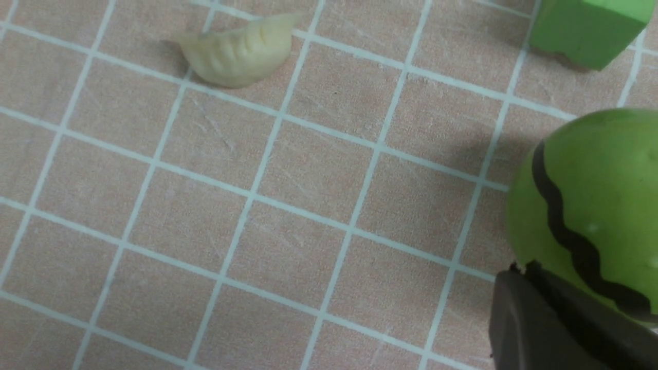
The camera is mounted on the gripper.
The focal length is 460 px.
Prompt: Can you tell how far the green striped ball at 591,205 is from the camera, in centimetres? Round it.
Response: 15 cm.

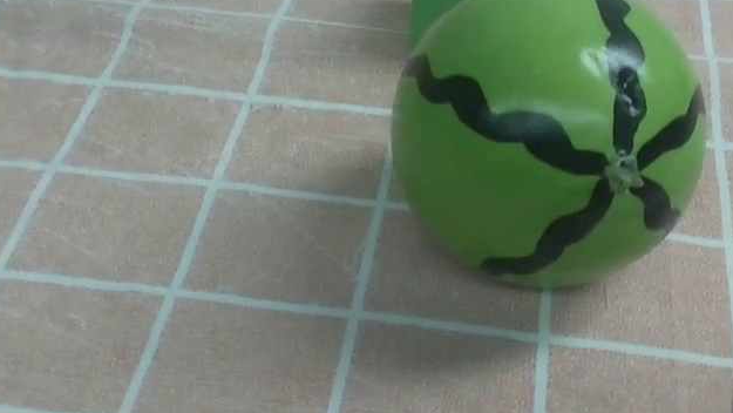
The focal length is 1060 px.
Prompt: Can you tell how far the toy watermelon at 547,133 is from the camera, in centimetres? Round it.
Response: 23 cm.

